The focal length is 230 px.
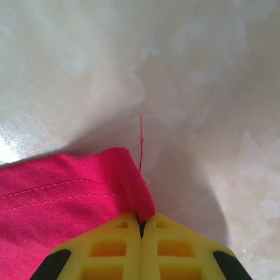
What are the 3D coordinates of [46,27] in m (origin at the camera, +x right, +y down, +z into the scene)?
(-0.031, -0.037, 0.076)

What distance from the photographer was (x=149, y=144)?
103 mm

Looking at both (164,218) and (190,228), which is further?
(190,228)

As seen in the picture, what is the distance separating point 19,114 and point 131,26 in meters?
0.05

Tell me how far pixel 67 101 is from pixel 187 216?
0.292ft

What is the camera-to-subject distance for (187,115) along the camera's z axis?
0.321ft

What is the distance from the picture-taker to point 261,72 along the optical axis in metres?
0.09

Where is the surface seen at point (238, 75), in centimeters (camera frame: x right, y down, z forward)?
(3.9, -2.6, 9.2)

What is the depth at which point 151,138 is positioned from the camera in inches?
3.99

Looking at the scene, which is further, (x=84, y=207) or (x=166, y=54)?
(x=84, y=207)

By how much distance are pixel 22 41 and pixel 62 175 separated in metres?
0.06

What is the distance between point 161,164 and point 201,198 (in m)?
0.03

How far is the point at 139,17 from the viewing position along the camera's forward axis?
0.255ft

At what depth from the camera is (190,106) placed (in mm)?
96

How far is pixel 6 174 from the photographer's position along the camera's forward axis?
0.331 ft

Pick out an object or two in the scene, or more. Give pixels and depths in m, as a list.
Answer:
- crimson-pink shirt [34, 222]: 0.113 m

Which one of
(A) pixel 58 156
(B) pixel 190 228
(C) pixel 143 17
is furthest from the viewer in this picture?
(B) pixel 190 228

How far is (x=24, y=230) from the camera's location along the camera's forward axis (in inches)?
4.50
